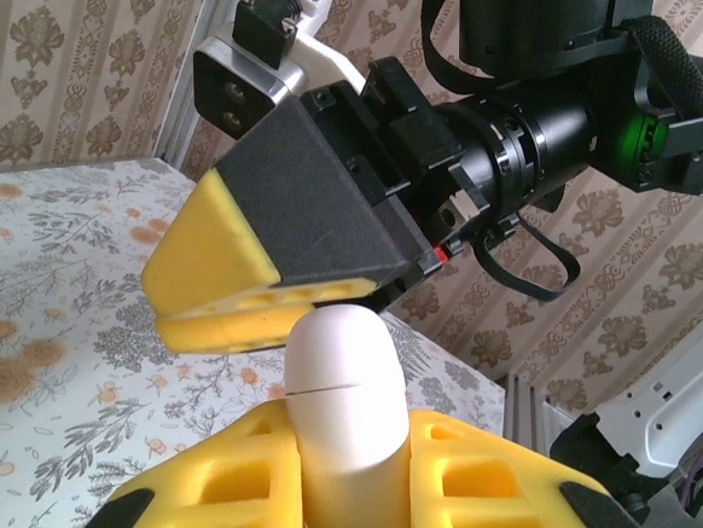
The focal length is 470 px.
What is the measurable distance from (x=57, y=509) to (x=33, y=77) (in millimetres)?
523

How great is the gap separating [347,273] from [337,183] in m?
0.026

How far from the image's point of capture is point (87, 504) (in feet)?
1.036

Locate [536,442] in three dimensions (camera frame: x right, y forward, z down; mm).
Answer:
(255, 648, 246)

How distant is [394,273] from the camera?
0.425 ft

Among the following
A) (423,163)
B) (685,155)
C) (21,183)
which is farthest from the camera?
(21,183)

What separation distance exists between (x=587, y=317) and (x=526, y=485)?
2.444 ft

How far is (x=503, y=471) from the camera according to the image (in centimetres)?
6.9

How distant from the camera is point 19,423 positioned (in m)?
0.338

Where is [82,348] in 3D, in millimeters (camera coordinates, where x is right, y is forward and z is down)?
(-241, 418, 76)

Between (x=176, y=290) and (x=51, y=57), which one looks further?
(x=51, y=57)

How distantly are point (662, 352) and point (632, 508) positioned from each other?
0.383 meters

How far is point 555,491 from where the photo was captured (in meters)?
0.062

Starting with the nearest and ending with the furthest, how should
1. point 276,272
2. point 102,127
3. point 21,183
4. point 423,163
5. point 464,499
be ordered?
1. point 464,499
2. point 276,272
3. point 423,163
4. point 21,183
5. point 102,127

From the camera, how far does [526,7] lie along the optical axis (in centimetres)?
16.6

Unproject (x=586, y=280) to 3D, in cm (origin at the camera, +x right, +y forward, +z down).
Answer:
(35.5, 71.1, 2.6)

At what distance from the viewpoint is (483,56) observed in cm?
18.3

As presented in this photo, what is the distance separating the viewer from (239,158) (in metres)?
0.123

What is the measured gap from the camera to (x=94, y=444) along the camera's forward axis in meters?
0.352

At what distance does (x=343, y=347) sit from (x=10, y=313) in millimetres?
449

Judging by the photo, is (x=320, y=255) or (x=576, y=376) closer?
(x=320, y=255)

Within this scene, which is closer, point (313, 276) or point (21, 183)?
point (313, 276)

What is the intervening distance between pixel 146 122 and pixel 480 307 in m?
0.648
